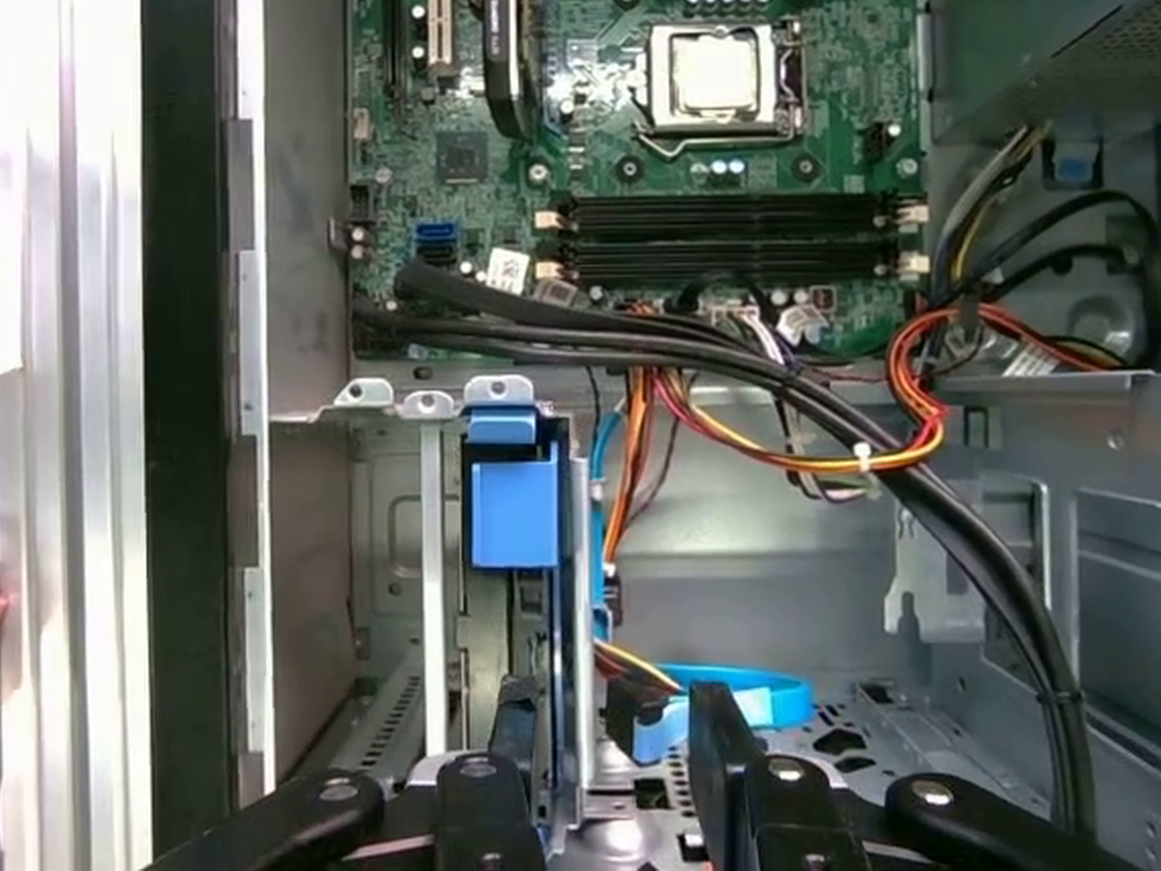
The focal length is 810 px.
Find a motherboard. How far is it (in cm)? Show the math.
Pixel: (625, 98)
Opposite edges: (348, 124), (918, 124)
Size in the image = 918 - 348 = 570 px
Actual size ≈ 24.4 cm
Depth = focal length × actual size / size in the image = 810 × 24.4 / 570 = 34.7 cm
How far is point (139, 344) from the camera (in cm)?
36.3
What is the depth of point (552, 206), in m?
0.343
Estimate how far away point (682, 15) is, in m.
0.344
